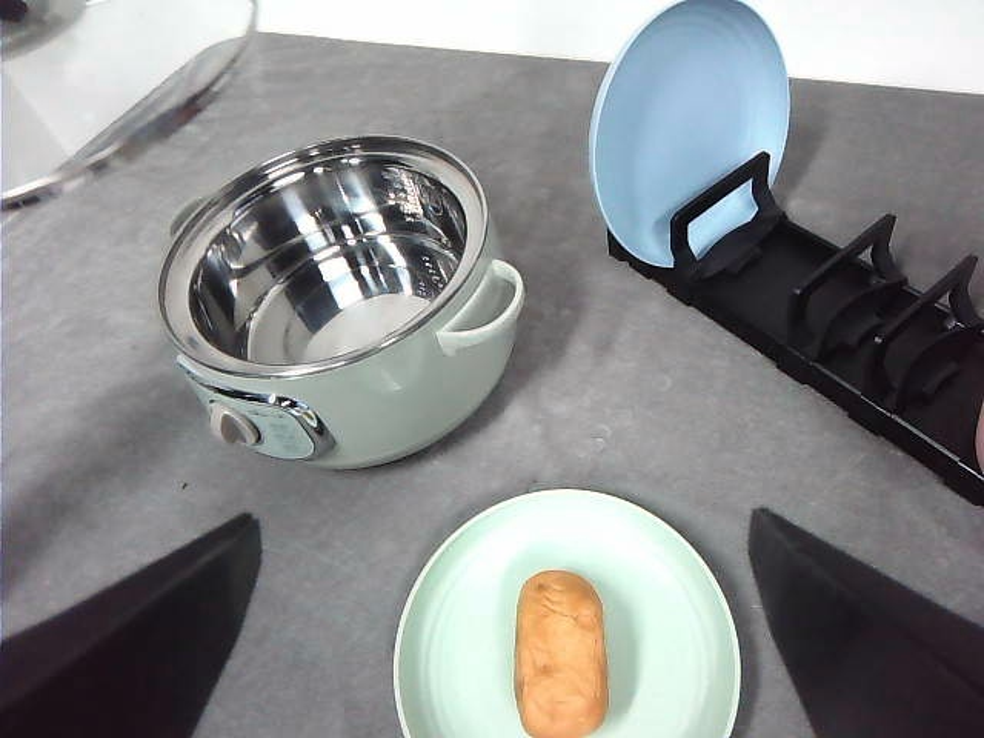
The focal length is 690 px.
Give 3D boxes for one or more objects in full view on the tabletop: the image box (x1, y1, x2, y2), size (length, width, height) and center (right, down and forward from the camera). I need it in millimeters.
- light green electric pot: [158, 137, 524, 467]; [228, 225, 137]; [-103, -42, 534] mm

